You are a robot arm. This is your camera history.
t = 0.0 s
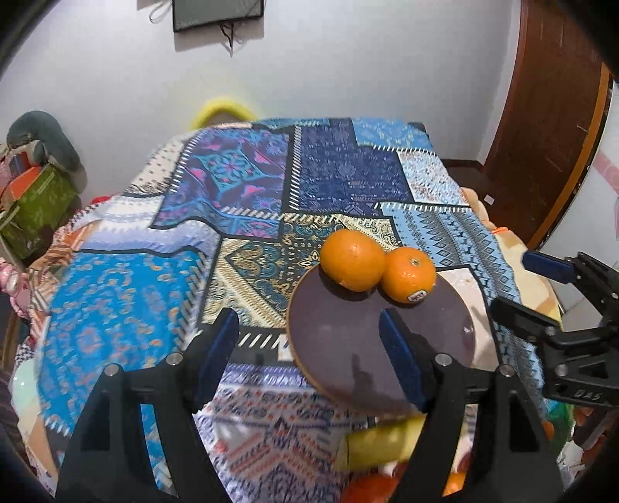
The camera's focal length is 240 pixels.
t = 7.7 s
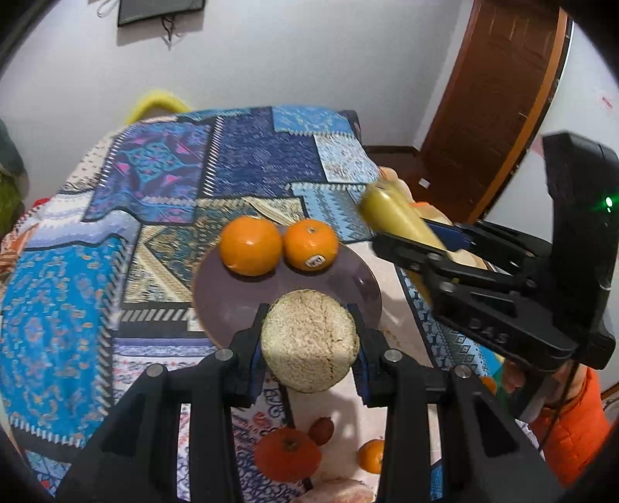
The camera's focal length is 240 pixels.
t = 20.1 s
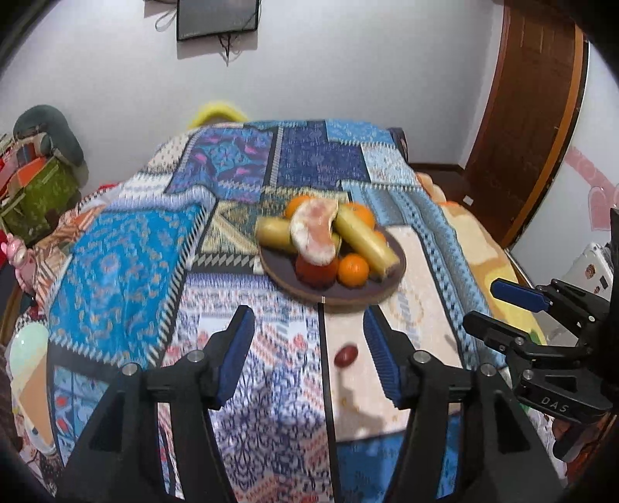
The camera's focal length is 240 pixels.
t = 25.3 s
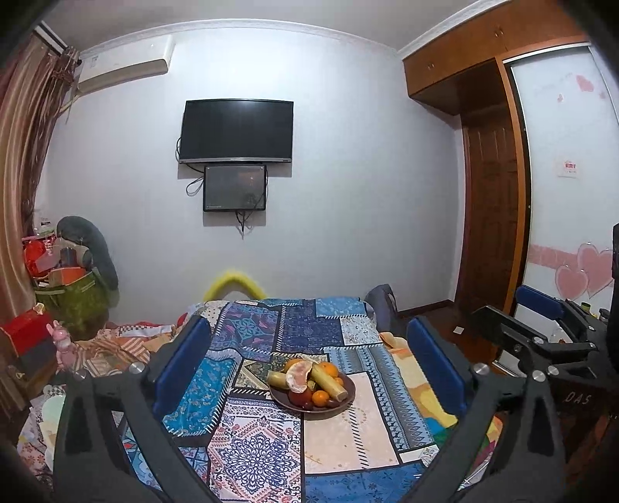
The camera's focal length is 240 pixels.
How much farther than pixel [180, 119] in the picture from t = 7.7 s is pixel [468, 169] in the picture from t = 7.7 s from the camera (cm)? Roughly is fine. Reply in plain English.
From the camera, pixel [468, 169] in the picture from t = 7.7 s is more distant than pixel [180, 119] in the picture from t = 7.7 s by 115 centimetres.
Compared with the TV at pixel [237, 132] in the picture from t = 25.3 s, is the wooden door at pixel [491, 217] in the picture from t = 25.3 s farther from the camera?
Yes.
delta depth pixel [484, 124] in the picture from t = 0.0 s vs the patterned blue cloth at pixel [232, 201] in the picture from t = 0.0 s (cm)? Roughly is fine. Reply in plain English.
Along the optical axis, pixel [484, 124] in the picture from t = 0.0 s is offset behind the patterned blue cloth at pixel [232, 201] in the picture from t = 0.0 s by 109 centimetres.
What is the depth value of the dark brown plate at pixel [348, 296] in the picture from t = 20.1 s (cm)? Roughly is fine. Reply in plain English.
The dark brown plate at pixel [348, 296] in the picture from t = 20.1 s has a depth from the camera of 26 centimetres.
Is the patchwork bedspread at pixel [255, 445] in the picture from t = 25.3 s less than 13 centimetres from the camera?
No.
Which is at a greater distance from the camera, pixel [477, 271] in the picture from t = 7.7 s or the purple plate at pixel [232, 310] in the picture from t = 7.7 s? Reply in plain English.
Of pixel [477, 271] in the picture from t = 7.7 s and the purple plate at pixel [232, 310] in the picture from t = 7.7 s, the one with the larger depth is the purple plate at pixel [232, 310] in the picture from t = 7.7 s.
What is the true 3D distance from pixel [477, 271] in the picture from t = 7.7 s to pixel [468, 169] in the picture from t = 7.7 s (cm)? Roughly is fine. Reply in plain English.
The actual distance between pixel [477, 271] in the picture from t = 7.7 s and pixel [468, 169] in the picture from t = 7.7 s is close to 202 centimetres.
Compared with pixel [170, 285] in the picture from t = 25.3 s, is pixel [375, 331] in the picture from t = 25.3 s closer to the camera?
Yes.
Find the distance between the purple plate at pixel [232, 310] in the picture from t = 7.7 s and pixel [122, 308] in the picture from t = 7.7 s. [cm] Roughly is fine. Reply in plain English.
Pixel [122, 308] in the picture from t = 7.7 s lies at a distance from the purple plate at pixel [232, 310] in the picture from t = 7.7 s of about 13 centimetres.
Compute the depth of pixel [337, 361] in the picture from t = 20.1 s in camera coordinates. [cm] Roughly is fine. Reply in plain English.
The depth of pixel [337, 361] in the picture from t = 20.1 s is 21 centimetres.
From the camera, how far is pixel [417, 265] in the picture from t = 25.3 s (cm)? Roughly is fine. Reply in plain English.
The z-distance from the camera to pixel [417, 265] in the picture from t = 25.3 s is 199 centimetres.
